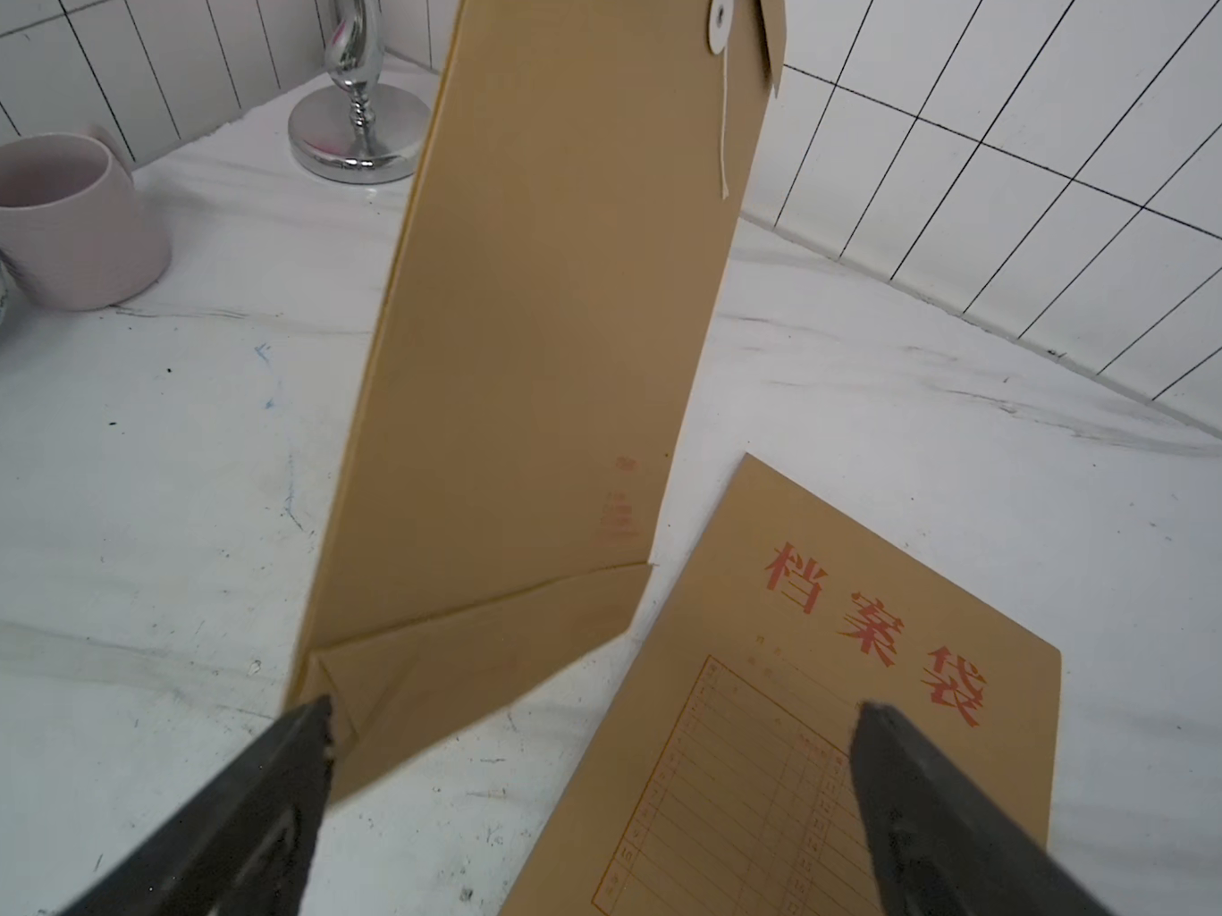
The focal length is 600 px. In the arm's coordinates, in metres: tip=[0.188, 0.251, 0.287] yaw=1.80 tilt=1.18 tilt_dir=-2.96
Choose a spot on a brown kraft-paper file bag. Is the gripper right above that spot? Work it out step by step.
Brown kraft-paper file bag: at (572, 215)
Where the gripper would land: (543, 887)
Offset right in the image ≈ -0.008 m (measured parallel to the ground, though from here the point appears right of the landing spot)
Offset up in the image ≈ 0.114 m
Image right, in the arm's axes = (cos(yaw), sin(yaw)) = (cos(1.80), sin(1.80)) = (-0.227, 0.974)
Image up, in the arm's axes = (-sin(yaw), cos(yaw)) = (-0.974, -0.227)
Move = offset right * image right + offset up * image up = -0.008 * (-0.227, 0.974) + 0.114 * (-0.974, -0.227) = (-0.109, -0.034) m
Goal = tip + move = (0.188, 0.251) + (-0.109, -0.034) = (0.079, 0.217) m
Length of the move = sqrt((-0.109)^2 + (-0.034)^2) = 0.114 m
Lined up (within 0.02 m)? 0.114 >= 0.02, so no
